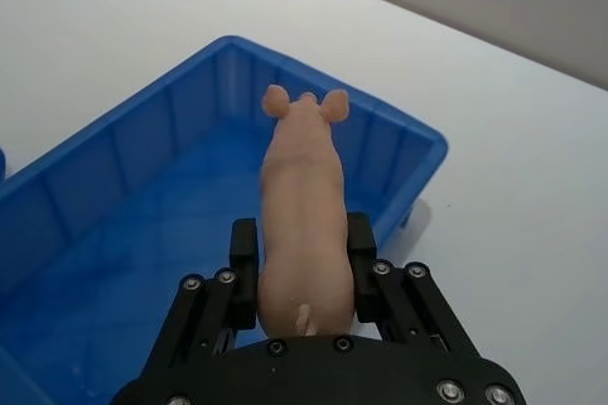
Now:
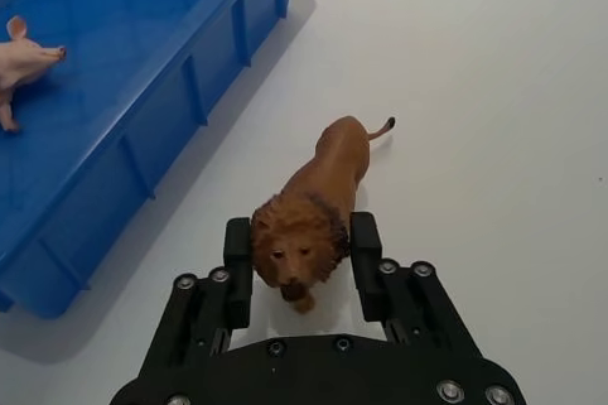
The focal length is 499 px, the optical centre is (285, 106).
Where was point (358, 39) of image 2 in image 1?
[470, 262]
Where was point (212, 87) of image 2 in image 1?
hidden
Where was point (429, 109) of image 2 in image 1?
[537, 356]
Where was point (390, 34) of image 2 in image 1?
[500, 261]
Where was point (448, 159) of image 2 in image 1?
out of view
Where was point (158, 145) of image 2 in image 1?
hidden
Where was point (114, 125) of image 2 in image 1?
hidden
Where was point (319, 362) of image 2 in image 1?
on the gripper
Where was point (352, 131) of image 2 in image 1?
out of view
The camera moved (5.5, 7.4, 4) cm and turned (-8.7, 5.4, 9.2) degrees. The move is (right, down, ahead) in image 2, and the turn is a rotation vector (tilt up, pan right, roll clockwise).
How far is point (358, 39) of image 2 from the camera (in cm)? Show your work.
Same point in image 1: (470, 262)
Lens distortion: small
With the camera's turn undone = (470, 262) rotated by (8.7, -5.4, -9.2) degrees = (429, 153)
Disparity in y = 153 - 39 = 114 px
Pixels from centre = 153 - 106 = 47 px
Depth = (focal length * move down - pixels from centre * move ahead) / disparity = (499 * 7.4 - 47 * 4) / 114 = (3692.6 - 188) / 114 = 3504.6 / 114 = 30.7 cm
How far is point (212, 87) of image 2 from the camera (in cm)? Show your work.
Same point in image 1: hidden, so can't triangulate
Depth by eye ~ 25.4 cm
